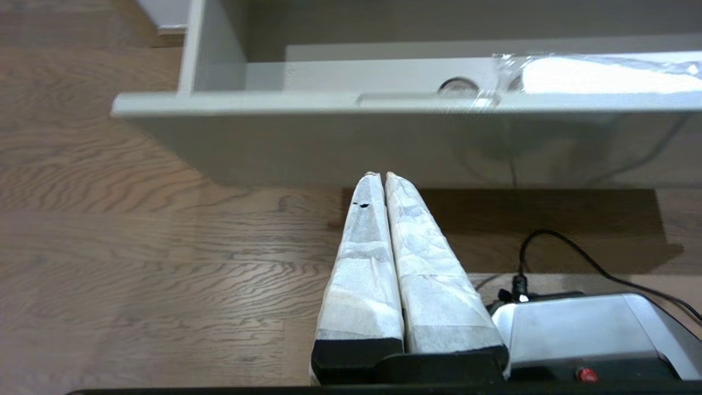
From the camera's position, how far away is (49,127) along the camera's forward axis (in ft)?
3.295

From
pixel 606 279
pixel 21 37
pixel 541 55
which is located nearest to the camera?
pixel 541 55

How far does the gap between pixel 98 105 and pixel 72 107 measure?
7.6cm

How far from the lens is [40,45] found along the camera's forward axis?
1.082 meters

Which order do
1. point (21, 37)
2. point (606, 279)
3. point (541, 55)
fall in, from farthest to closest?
point (21, 37)
point (606, 279)
point (541, 55)

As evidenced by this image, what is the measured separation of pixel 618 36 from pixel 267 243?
0.803m

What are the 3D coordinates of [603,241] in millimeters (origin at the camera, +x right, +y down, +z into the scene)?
(608, 92, 865)

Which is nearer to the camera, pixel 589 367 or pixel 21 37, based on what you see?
pixel 589 367

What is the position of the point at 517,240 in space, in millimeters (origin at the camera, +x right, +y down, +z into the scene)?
(404, 90, 875)

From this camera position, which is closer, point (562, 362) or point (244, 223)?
point (562, 362)

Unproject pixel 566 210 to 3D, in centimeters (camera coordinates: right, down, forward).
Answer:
(53.3, 1.8, 88.8)

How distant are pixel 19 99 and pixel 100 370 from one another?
2.672 feet

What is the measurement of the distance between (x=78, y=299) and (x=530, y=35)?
1129mm

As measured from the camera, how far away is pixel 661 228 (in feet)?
2.843

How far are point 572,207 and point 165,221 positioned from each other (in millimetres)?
1032

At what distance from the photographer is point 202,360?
2.727 ft

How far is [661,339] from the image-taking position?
22.66 inches

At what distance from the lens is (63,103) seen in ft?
3.359

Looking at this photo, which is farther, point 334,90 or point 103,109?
point 103,109

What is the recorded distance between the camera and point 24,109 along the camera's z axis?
1022 mm

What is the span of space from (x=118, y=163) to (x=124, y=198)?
10.4cm

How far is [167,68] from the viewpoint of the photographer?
3.422 ft

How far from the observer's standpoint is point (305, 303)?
2.809ft
